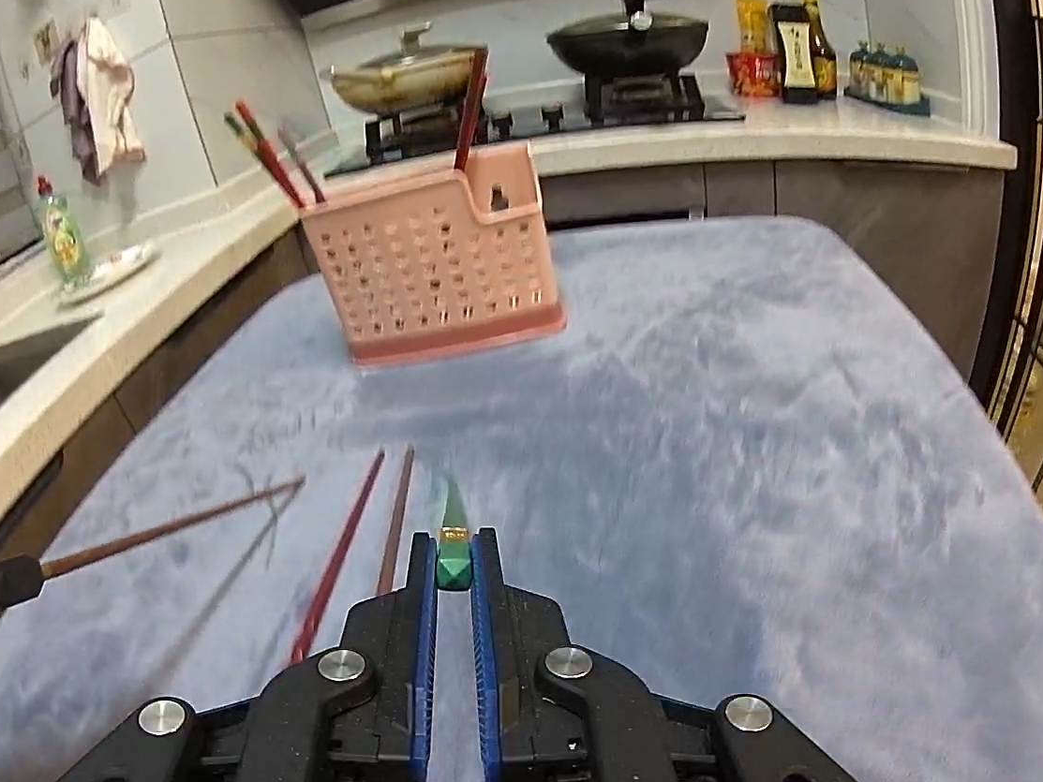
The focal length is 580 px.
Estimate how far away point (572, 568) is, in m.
0.272
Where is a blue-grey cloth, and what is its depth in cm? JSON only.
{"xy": [752, 482], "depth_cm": 28.0}
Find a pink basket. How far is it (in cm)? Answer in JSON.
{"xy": [429, 271], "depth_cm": 44.4}
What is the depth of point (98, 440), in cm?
52.6
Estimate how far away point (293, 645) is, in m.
0.267
